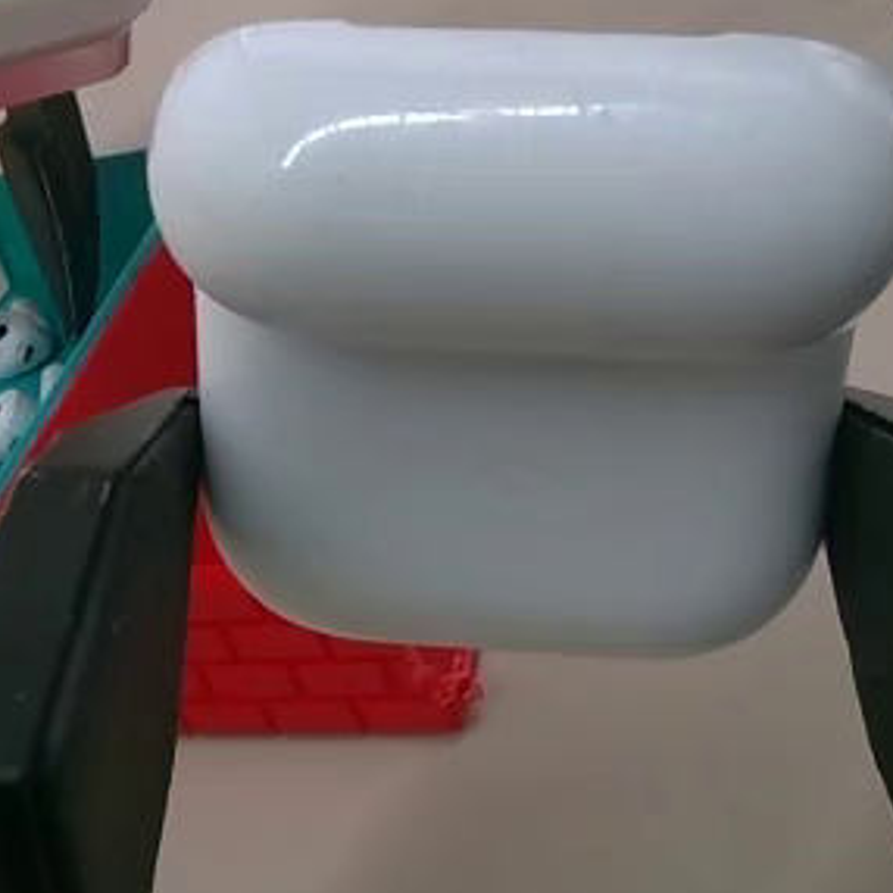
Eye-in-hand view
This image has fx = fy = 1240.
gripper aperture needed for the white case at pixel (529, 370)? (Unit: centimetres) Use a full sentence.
A gripper closing on the white case at pixel (529, 370) needs an opening of about 4.8 cm.

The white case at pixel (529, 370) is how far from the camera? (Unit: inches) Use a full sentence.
The distance between the lens and the white case at pixel (529, 370) is 3.5 in.

